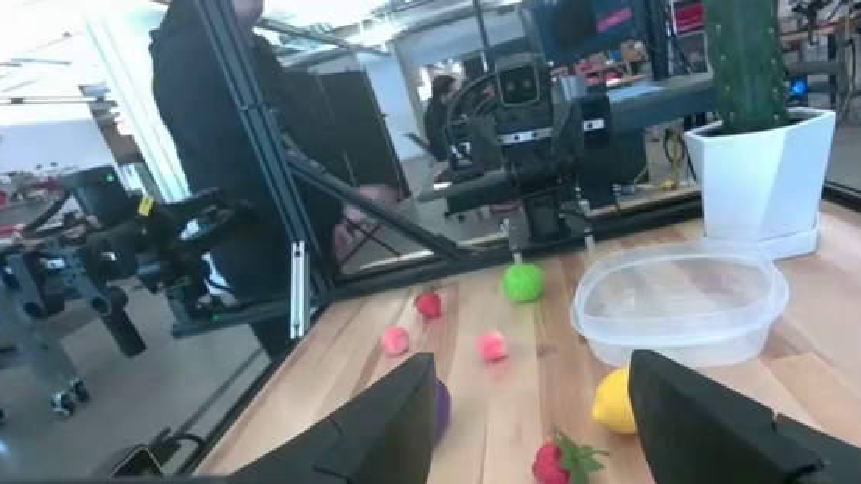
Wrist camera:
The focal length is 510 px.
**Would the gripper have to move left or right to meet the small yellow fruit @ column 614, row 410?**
right

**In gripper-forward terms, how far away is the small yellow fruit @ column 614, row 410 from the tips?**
7.7 inches

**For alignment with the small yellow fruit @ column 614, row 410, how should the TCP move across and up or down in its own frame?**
3.0 inches right; 5.8 inches down

